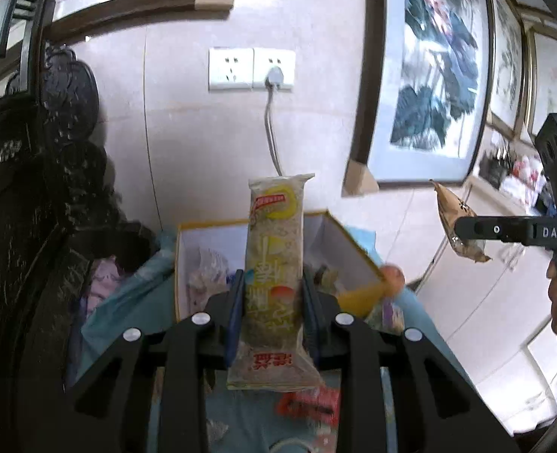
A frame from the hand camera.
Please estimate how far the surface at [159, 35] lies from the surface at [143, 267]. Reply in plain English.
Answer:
About 45.5 cm, straight-line.
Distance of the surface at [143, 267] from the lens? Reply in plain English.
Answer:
The depth is 40.4 cm.
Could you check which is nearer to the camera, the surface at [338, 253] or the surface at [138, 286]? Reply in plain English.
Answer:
The surface at [138, 286] is nearer.
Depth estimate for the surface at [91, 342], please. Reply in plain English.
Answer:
Approximately 26.6 cm.
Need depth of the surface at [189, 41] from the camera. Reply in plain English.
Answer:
Estimated at 30.3 cm.
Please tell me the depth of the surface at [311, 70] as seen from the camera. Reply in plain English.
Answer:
About 40.5 cm from the camera.
